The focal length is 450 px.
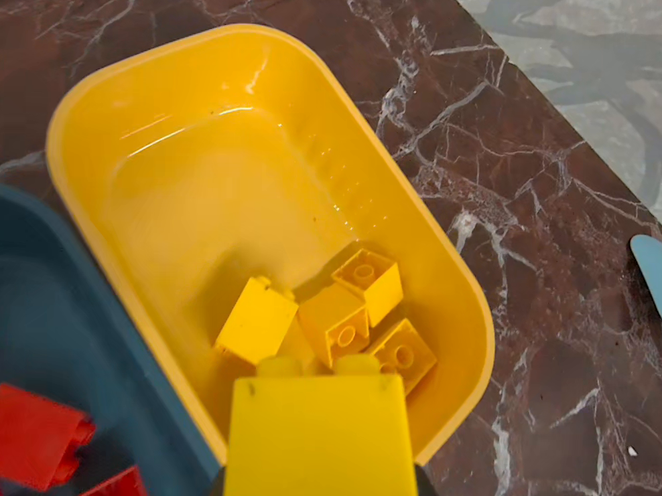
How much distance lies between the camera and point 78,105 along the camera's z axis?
0.219 metres

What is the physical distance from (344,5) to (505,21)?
20.3cm

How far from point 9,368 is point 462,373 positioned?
0.794 ft

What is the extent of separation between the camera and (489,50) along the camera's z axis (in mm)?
432

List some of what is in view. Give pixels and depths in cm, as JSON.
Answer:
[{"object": "yellow brick", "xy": [317, 460], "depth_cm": 7.8}, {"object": "yellow tub", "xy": [211, 168], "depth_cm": 29.8}]

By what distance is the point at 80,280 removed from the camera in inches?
8.10

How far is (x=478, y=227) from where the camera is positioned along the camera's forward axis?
14.24 inches

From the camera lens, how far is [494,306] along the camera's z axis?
345mm

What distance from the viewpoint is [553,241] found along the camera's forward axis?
1.257ft

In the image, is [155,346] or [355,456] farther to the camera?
[155,346]

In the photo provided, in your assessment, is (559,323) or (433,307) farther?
(559,323)

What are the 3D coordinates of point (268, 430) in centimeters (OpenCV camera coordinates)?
(-1.1, 3.0, 8.0)

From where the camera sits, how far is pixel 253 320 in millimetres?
246

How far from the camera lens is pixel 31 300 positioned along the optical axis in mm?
239

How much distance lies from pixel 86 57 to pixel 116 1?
5.4 centimetres

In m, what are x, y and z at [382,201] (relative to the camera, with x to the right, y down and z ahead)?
(0.033, -0.029, 0.293)

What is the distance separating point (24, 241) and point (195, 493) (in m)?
0.150

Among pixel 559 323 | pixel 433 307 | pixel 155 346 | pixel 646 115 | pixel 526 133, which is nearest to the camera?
pixel 155 346
